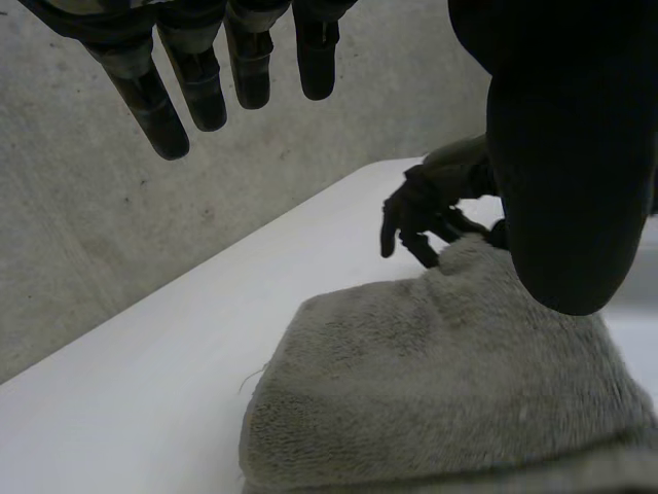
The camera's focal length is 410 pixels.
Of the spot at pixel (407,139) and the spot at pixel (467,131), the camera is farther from the spot at pixel (467,131).
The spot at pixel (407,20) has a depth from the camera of 105.2 centimetres.
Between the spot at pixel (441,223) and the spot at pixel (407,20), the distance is 92.7 centimetres.
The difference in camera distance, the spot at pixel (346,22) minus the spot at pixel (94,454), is 57.2 centimetres.
